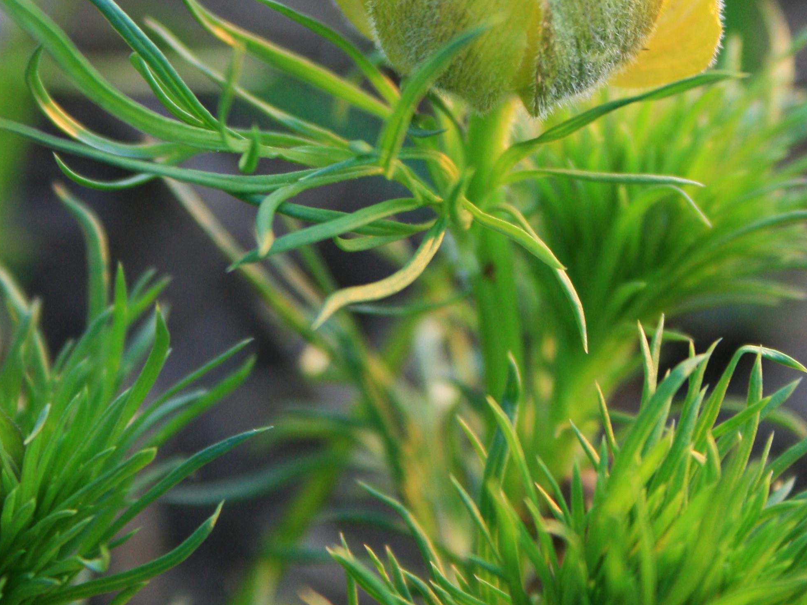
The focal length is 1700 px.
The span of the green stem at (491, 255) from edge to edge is 0.3 cm.
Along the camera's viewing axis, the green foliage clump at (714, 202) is 13.4 cm out.
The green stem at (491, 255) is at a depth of 12.7 cm.
